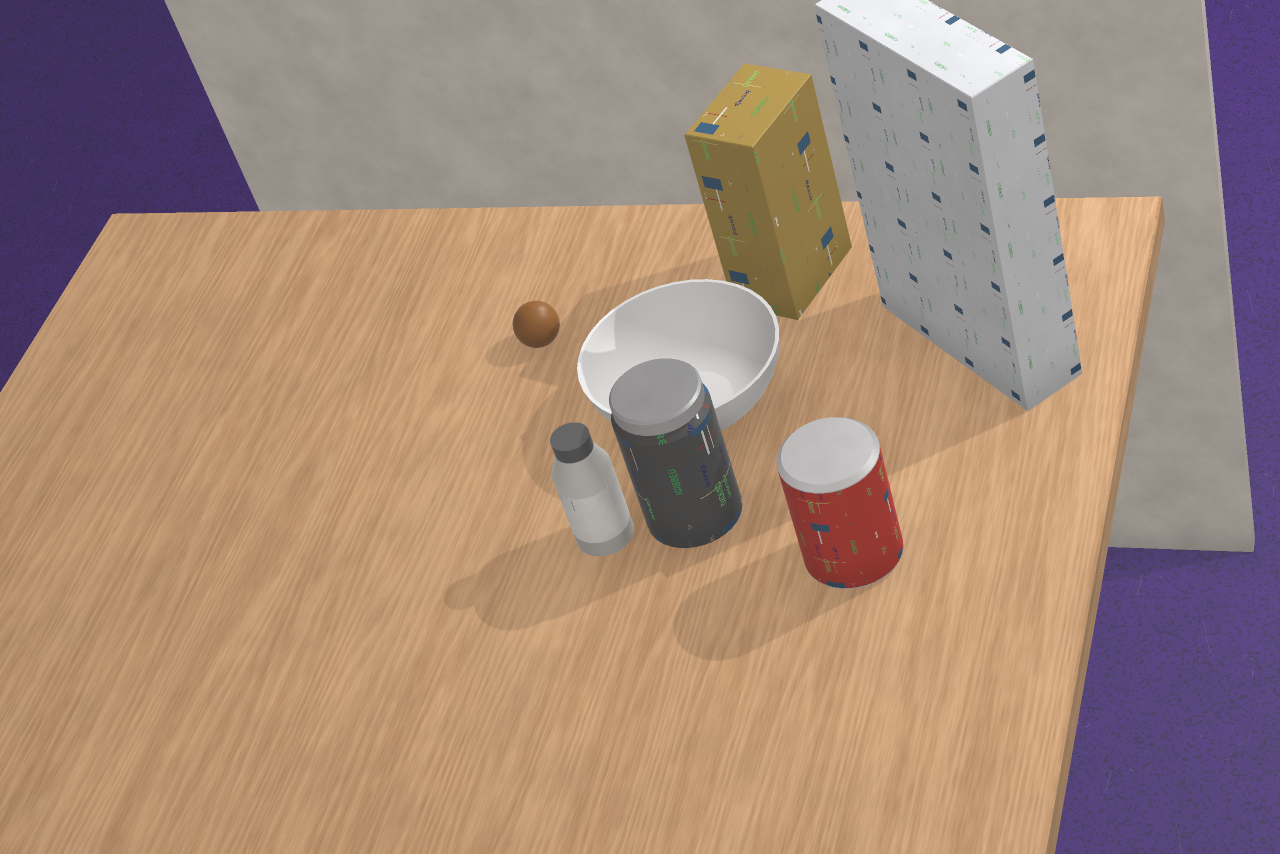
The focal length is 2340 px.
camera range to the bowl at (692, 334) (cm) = 191
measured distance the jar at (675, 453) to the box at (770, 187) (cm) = 26
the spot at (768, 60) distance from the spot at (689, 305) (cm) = 42
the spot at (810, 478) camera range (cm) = 163
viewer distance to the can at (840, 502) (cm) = 163
